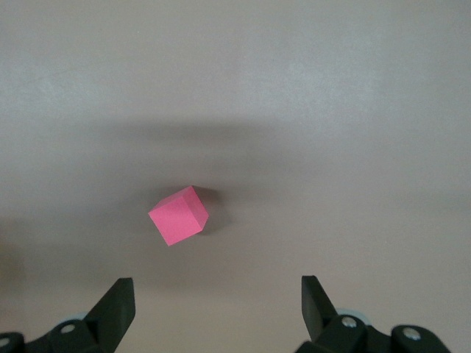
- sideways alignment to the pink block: Left by 0.069 metres
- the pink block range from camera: 0.416 metres
